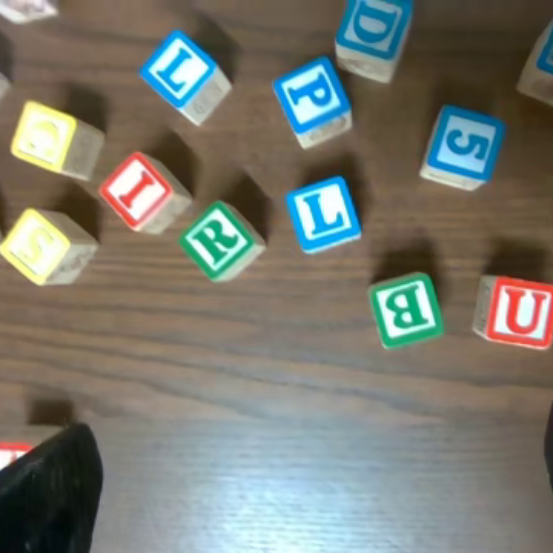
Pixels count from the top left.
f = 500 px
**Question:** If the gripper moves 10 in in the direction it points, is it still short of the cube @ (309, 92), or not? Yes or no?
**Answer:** No

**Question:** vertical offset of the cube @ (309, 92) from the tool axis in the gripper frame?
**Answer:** Up: 2.0 in

